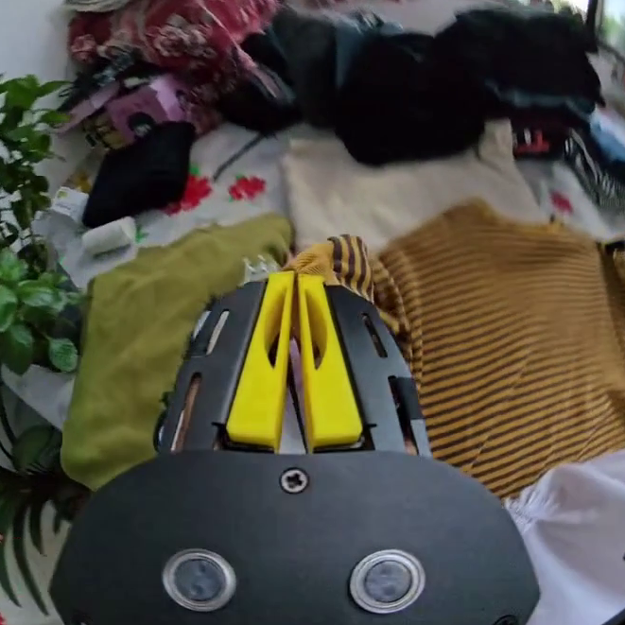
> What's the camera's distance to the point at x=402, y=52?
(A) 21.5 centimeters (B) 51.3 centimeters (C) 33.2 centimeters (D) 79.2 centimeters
(C) 33.2 centimeters
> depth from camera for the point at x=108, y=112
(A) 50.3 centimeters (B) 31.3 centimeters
(A) 50.3 centimeters
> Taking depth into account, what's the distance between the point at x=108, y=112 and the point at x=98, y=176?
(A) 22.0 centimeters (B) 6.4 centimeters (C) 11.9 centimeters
(A) 22.0 centimeters
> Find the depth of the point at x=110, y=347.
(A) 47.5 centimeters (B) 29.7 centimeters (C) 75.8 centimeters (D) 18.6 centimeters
(B) 29.7 centimeters
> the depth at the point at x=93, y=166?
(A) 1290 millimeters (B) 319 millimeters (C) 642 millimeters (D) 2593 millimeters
(C) 642 millimeters
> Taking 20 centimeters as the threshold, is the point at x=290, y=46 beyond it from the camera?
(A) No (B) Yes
(B) Yes
